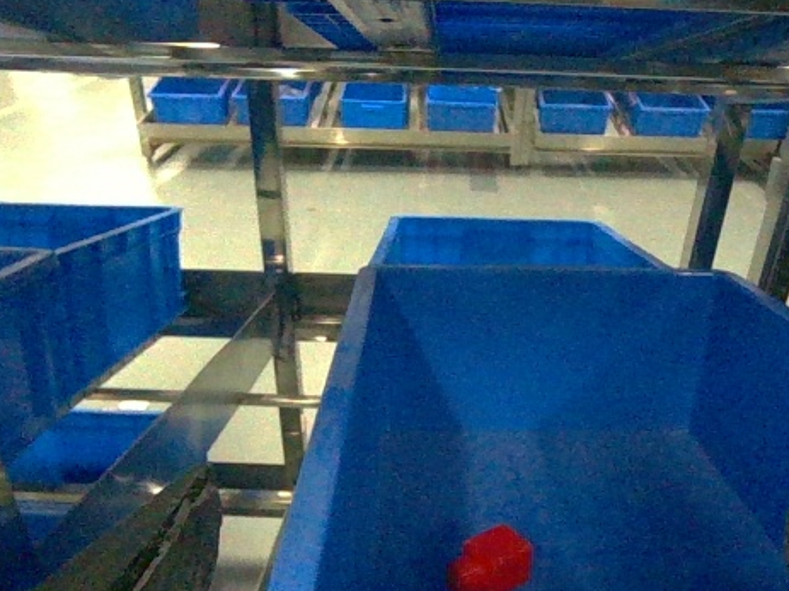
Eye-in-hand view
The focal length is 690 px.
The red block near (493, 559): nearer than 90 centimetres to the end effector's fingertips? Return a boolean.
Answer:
True
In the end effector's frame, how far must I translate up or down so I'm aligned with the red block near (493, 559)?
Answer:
Down: 29.2 centimetres
